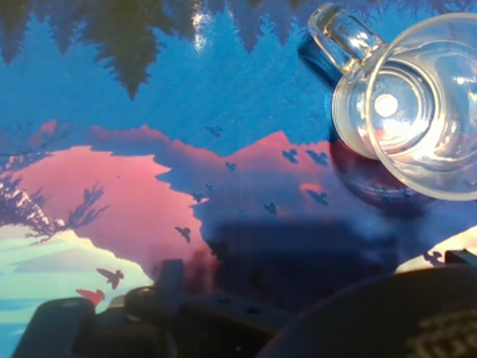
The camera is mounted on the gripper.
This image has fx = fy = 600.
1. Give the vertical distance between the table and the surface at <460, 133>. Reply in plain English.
It's 1.4 inches up.
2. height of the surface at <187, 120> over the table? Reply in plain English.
Its height is 0.0 inches.
